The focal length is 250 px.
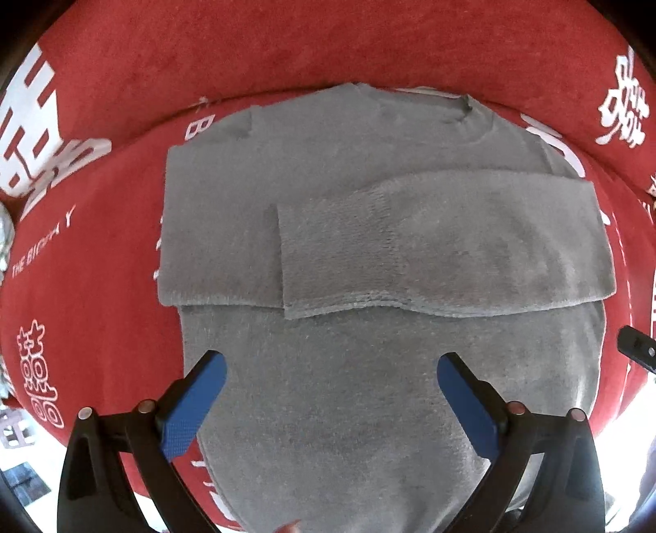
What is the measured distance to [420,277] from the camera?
168 mm

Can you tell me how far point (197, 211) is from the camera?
18.9cm

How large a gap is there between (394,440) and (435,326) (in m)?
0.091

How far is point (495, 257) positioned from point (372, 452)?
17.9 cm

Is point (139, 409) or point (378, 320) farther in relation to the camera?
point (378, 320)

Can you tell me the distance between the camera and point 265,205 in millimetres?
189

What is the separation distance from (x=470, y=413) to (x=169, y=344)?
0.694 ft

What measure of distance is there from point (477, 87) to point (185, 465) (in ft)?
1.730

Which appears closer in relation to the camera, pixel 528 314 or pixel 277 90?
pixel 528 314

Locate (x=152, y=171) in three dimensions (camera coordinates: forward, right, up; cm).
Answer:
(20.7, -19.1, 11.4)

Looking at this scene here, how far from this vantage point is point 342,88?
0.717 ft

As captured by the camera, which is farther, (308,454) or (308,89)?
(308,89)

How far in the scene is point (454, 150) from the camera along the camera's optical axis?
20.0cm

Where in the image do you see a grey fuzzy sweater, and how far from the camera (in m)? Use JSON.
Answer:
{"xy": [328, 164], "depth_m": 0.194}

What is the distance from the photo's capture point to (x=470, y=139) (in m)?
0.205

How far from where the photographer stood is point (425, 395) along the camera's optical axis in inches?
6.21

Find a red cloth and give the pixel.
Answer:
(103,246)

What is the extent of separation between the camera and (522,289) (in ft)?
0.534

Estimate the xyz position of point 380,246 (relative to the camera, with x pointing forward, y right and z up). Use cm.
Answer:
(17.4, 3.6, 2.1)
